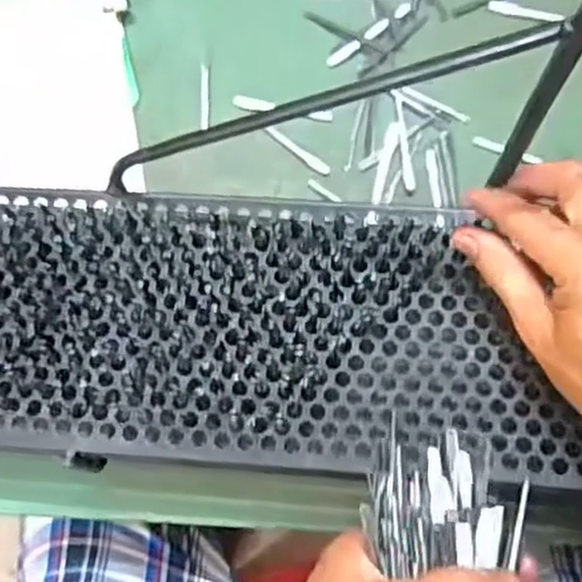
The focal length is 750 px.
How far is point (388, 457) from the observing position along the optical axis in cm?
37.0

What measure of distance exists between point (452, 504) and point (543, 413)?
0.068 meters

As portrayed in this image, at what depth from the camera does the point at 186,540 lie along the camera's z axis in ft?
1.750

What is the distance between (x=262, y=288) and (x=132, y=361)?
7.8 cm

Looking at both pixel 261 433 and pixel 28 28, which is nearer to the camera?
pixel 261 433

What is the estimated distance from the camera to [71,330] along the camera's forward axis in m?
0.399

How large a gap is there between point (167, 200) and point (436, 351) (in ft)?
0.561

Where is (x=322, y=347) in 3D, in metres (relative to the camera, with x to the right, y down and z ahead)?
(0.016, 0.029, 0.392)

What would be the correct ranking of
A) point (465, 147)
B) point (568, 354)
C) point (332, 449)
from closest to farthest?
1. point (568, 354)
2. point (332, 449)
3. point (465, 147)

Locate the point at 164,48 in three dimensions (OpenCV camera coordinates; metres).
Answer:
(-0.090, -0.172, 0.522)

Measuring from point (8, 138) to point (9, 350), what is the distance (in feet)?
0.597

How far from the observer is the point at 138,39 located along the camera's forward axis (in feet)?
1.719

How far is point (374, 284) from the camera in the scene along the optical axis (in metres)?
0.400

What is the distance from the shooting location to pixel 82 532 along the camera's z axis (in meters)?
0.509

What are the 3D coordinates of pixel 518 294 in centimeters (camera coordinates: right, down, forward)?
(10.5, 0.1, 35.1)

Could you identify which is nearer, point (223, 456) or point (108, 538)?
point (223, 456)

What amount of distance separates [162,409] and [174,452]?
0.022 m

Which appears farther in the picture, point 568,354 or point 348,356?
point 348,356

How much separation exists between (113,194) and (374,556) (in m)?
0.236

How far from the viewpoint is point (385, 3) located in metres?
0.522

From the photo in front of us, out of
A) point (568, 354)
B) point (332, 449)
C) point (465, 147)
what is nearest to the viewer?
point (568, 354)

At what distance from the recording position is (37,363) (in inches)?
15.55

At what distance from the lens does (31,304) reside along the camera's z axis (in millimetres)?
404
